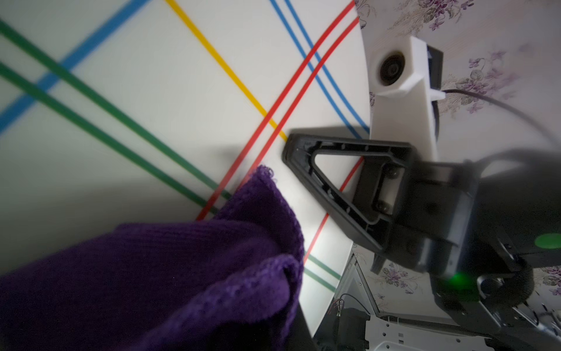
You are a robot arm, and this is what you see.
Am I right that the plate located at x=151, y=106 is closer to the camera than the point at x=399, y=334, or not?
Yep
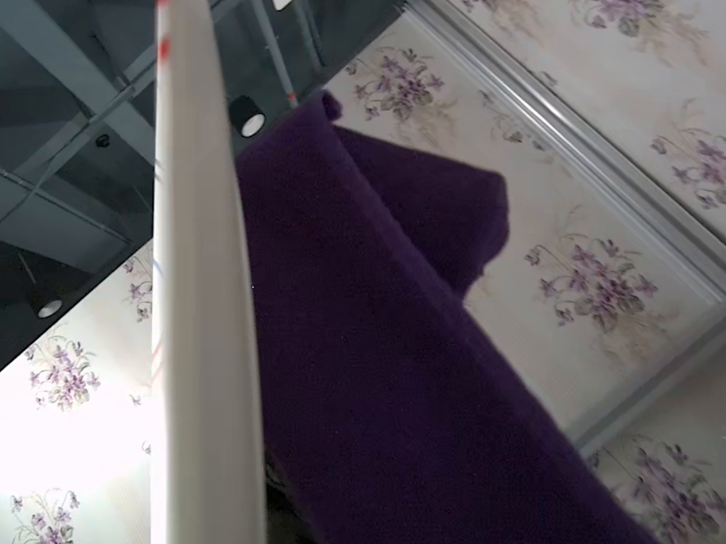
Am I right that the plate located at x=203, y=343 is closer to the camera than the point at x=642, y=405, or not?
Yep
